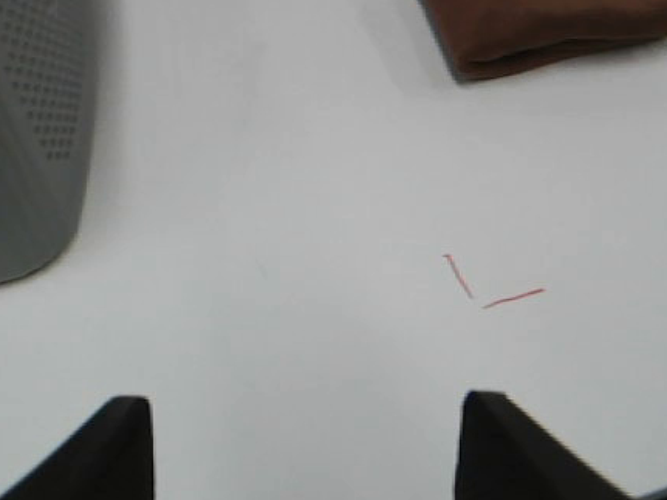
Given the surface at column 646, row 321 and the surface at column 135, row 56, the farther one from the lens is the surface at column 135, row 56.
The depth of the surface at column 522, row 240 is 45.1 cm.
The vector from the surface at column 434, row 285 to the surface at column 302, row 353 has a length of 8.5 cm.
